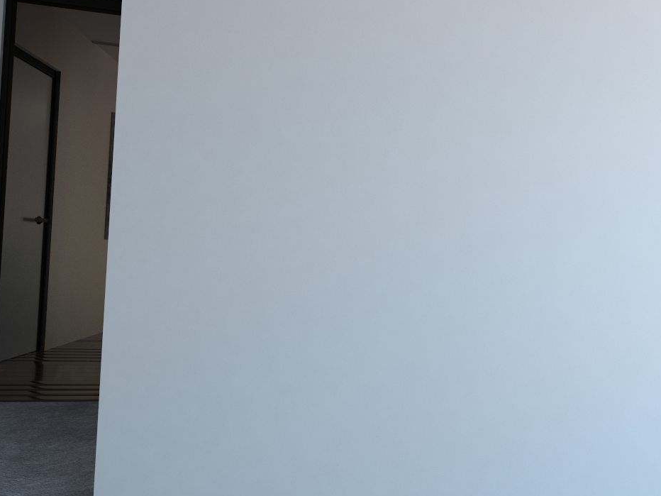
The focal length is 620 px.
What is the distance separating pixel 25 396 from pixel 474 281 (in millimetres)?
2664

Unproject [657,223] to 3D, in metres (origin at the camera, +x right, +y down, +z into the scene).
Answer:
(1.03, -0.08, 1.88)

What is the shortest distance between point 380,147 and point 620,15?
2.88ft

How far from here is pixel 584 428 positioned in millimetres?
1879

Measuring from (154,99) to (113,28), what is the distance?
3598mm

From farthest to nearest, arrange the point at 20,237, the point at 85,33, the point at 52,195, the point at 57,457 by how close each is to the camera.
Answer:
1. the point at 85,33
2. the point at 52,195
3. the point at 20,237
4. the point at 57,457

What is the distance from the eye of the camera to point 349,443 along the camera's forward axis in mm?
1894

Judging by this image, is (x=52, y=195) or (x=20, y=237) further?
(x=52, y=195)

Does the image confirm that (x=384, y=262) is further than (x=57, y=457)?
No

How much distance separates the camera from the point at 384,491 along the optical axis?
6.20 ft

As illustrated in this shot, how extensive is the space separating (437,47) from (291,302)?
90cm

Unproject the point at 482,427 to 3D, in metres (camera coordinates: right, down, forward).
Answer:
(0.47, 0.55, 1.89)

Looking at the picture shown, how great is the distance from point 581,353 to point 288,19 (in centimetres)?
137

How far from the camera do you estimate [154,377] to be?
1.91 meters

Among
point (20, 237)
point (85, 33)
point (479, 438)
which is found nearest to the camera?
point (479, 438)

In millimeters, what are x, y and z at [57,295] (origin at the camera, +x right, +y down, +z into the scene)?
(-2090, 366, 5083)

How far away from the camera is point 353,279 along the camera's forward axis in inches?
74.7

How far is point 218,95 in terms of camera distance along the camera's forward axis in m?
1.91

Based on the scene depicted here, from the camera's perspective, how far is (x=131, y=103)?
1.92 m

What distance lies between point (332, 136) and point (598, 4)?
0.94 m

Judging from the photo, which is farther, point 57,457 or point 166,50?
point 57,457

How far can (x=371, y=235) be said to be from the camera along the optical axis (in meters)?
1.90

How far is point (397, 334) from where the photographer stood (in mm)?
1895
